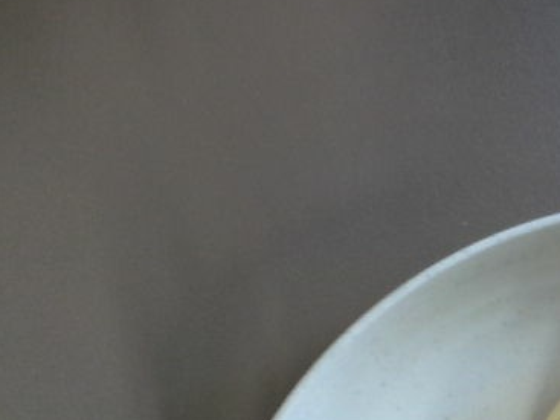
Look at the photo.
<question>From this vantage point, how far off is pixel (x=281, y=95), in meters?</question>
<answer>Roughly 0.173 meters from the viewpoint.</answer>
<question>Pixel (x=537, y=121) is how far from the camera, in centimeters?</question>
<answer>Maybe 17.8 centimeters.</answer>
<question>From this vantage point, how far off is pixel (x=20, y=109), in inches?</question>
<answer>Its depth is about 6.6 inches.</answer>
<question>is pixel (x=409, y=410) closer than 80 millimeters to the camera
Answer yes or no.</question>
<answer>No</answer>
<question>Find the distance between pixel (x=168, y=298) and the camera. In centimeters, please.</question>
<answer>Depth: 16.8 centimeters.</answer>
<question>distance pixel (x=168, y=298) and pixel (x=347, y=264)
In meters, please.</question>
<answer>Straight line: 0.044 meters.</answer>
